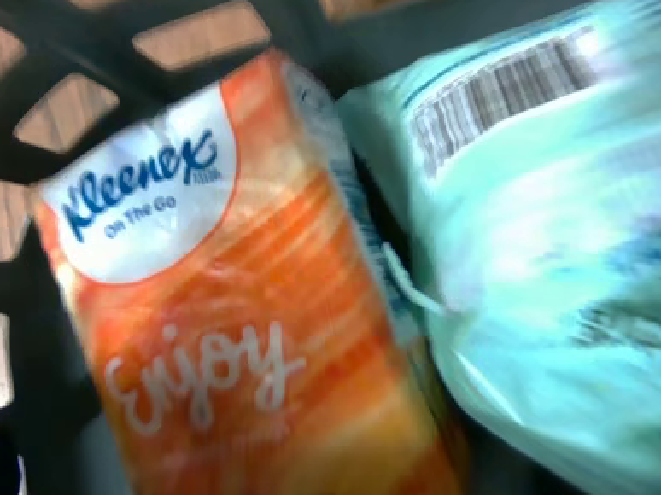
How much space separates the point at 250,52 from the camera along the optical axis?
0.094 metres

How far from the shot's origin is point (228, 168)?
7.9 centimetres

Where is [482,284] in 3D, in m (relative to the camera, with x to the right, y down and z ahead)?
(0.017, 0.004, 0.066)

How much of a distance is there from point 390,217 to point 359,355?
2.3cm

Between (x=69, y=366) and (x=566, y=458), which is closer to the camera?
(x=566, y=458)

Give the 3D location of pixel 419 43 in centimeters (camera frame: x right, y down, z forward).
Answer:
(1.4, -3.3, 9.3)

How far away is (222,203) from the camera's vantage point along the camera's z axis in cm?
7.9

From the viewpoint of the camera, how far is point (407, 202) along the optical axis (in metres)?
0.083

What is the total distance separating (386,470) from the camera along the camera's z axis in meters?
0.072

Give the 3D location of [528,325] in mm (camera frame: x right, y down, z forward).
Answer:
(21, 9, 63)

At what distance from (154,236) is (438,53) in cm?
5.4

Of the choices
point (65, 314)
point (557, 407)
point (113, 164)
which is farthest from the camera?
point (65, 314)

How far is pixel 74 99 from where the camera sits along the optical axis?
9.3cm

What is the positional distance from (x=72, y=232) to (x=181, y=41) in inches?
1.39

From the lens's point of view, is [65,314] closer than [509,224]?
No

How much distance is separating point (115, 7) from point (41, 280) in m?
0.060

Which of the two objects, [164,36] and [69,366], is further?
[69,366]

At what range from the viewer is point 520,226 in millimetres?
66

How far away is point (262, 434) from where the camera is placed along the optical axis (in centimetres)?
7.6

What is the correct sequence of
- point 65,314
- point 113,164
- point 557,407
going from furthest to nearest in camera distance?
point 65,314 → point 113,164 → point 557,407

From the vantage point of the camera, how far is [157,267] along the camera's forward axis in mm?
80

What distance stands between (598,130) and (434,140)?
0.070ft

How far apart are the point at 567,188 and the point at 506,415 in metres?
0.026
